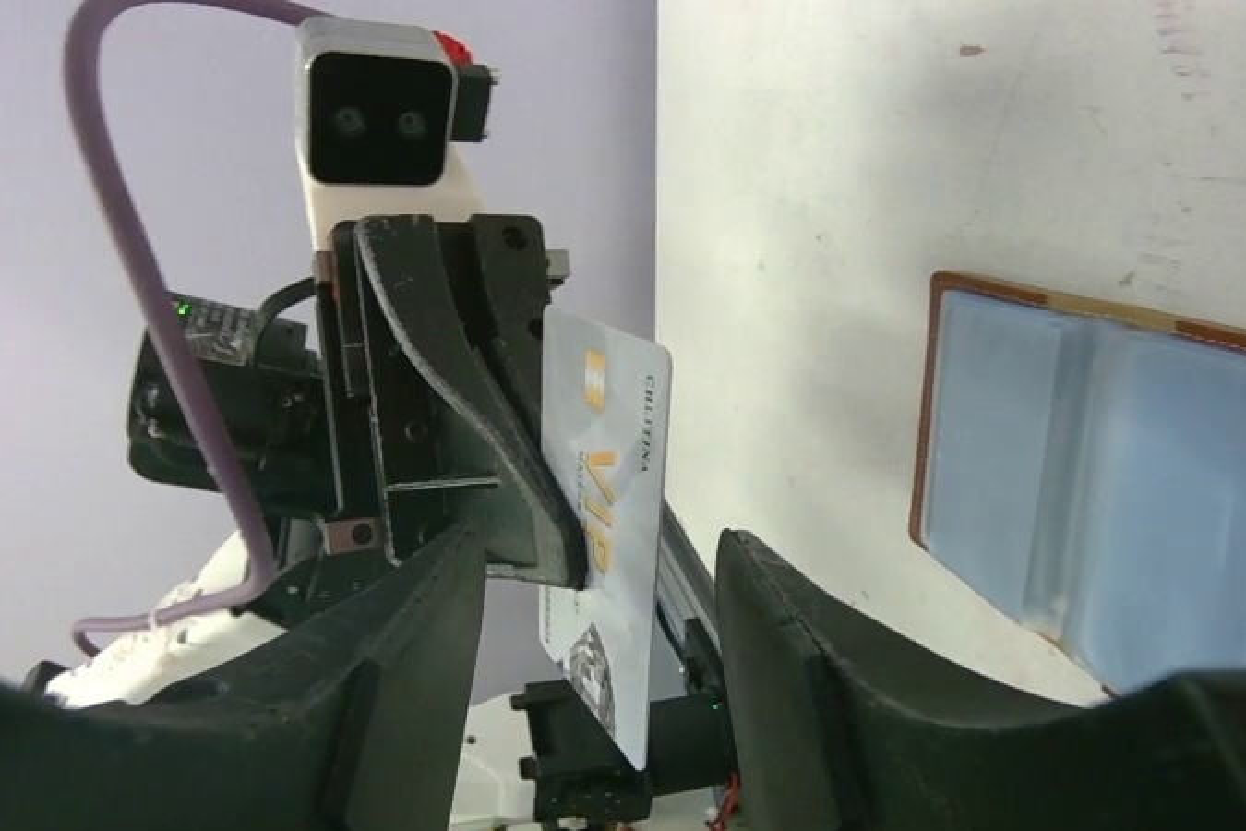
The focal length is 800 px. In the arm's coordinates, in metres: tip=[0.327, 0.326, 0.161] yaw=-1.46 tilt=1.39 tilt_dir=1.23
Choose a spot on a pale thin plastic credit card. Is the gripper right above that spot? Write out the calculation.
Pale thin plastic credit card: pixel (604, 499)
Going straight down, the gripper lands at: (1213, 471)
Gap right in the image ≈ -0.013 m
Gap up in the image ≈ 0.001 m
Image right, in the arm's axes = (cos(yaw), sin(yaw)) = (cos(-1.46), sin(-1.46)) = (0.111, -0.994)
Image up, in the arm's axes = (-sin(yaw), cos(yaw)) = (0.994, 0.111)
Move = gap right * image right + gap up * image up = -0.013 * (0.111, -0.994) + 0.001 * (0.994, 0.111) = (0.000, 0.013) m
Goal = tip + move = (0.327, 0.326) + (0.000, 0.013) = (0.327, 0.339) m
Distance to move = sqrt(0.000^2 + 0.013^2) = 0.013 m
Lined up (within 0.02 m)? 0.013 < 0.02, so yes
